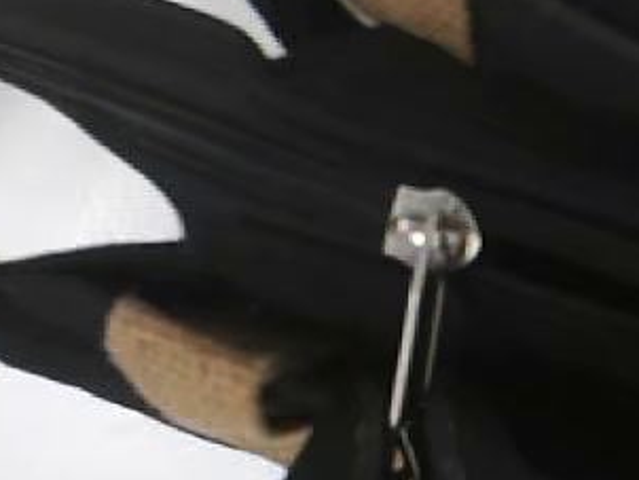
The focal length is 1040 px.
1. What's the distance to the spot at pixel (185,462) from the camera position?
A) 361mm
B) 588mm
A) 361mm
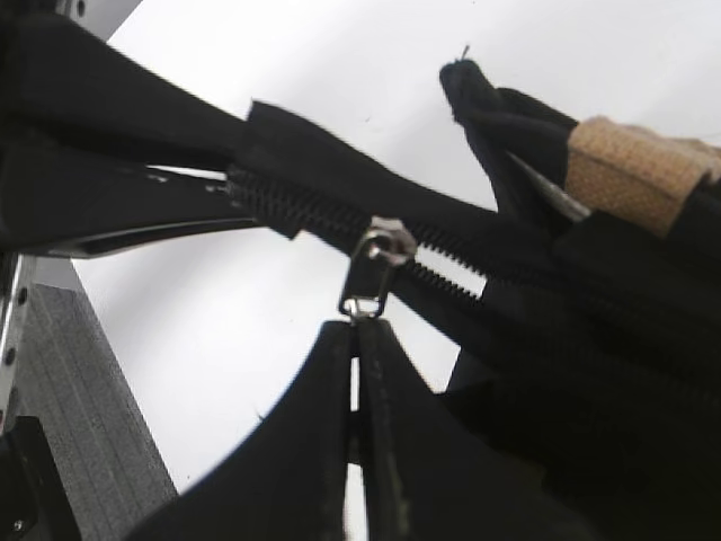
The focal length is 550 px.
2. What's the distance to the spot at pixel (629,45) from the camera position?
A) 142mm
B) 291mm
B) 291mm
